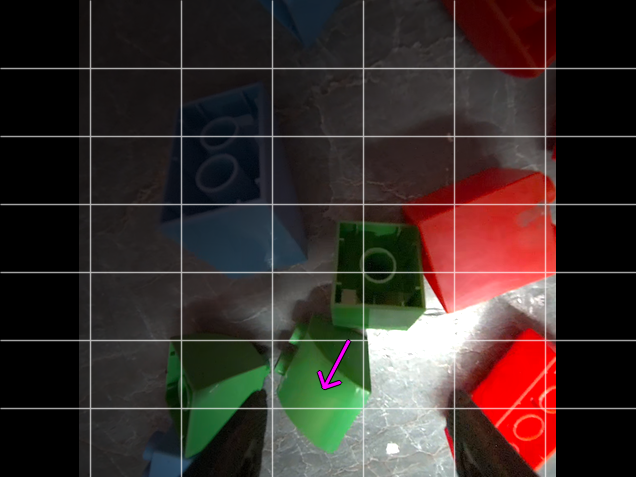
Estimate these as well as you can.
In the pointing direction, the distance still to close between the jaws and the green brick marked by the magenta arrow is 1 cm.
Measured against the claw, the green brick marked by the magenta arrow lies left.
